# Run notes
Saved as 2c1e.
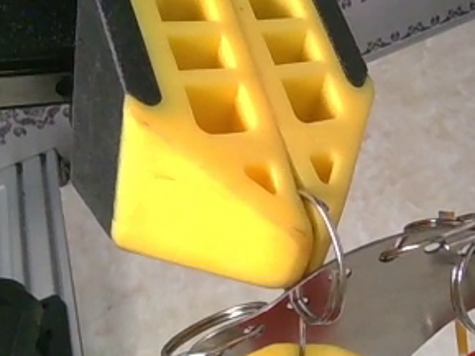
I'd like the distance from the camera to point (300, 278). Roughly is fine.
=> 0.11 m
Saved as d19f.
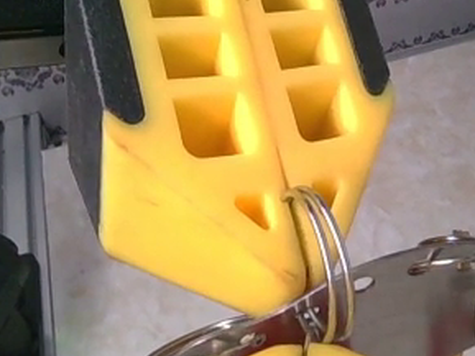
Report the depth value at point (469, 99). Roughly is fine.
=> 0.75 m
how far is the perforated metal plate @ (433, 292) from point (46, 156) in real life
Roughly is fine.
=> 0.69 m
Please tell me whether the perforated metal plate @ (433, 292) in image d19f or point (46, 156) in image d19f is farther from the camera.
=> point (46, 156) in image d19f
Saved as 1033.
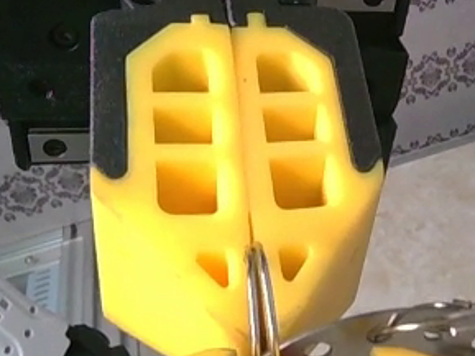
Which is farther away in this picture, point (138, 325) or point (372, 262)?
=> point (372, 262)
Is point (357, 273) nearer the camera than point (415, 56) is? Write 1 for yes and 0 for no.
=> 1
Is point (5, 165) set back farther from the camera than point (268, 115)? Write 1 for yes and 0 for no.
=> 1
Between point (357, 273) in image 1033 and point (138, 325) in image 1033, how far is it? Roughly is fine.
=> 0.04 m
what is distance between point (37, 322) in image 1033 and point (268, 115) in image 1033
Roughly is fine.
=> 0.44 m
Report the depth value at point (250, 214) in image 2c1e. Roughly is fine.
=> 0.11 m
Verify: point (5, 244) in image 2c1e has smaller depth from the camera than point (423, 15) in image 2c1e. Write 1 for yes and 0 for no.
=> 1
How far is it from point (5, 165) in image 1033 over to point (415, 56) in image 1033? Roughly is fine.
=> 0.52 m
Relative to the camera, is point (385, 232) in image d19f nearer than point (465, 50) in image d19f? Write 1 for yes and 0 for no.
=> 1
